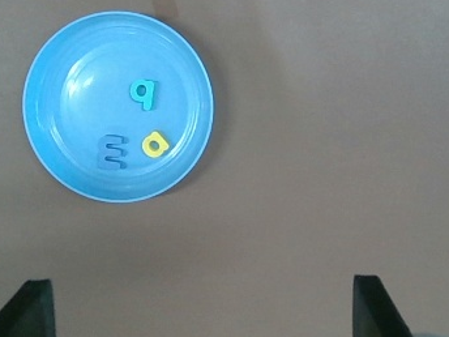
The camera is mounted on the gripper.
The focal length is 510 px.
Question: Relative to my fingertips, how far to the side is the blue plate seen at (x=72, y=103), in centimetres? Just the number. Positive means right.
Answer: -16.7

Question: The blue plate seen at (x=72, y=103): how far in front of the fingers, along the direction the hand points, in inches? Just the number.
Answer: 14.9

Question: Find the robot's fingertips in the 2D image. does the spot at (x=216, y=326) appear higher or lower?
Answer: lower

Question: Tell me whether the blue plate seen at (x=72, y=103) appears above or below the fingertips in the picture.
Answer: above

